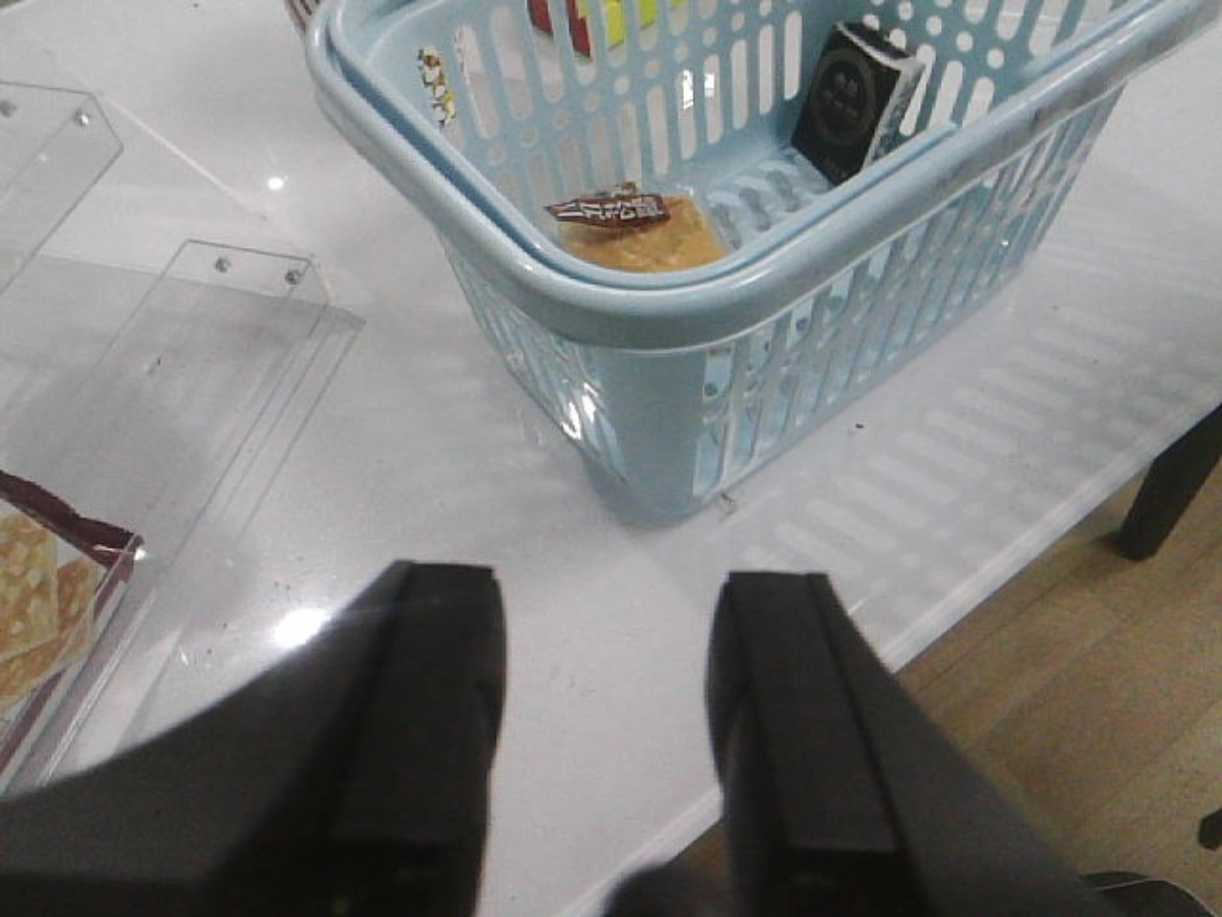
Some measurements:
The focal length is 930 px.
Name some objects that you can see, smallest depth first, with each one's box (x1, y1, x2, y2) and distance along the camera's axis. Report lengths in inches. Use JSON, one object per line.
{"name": "light blue plastic basket", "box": [307, 0, 1220, 516], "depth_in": 12.5}
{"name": "red and yellow package", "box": [0, 472, 139, 774], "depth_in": 15.2}
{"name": "brown snack package", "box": [561, 195, 726, 273], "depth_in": 18.0}
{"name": "red and yellow package", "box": [546, 183, 726, 273], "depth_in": 18.1}
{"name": "black box", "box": [792, 23, 924, 183], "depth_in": 19.1}

